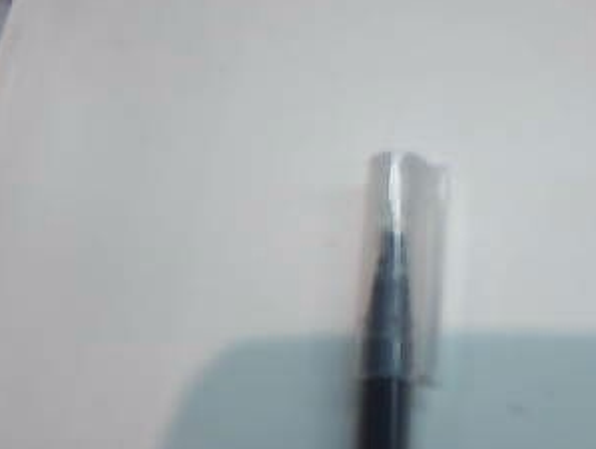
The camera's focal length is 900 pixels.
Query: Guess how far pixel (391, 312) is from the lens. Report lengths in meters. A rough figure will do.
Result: about 0.14 meters
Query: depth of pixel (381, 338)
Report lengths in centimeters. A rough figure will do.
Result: about 14 centimeters
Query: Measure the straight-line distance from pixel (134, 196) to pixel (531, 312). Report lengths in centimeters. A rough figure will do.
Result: about 7 centimeters
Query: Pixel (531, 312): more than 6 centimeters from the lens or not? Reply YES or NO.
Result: YES
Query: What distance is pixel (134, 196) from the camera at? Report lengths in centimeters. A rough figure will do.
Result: about 16 centimeters
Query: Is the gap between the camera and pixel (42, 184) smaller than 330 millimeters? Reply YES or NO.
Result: YES
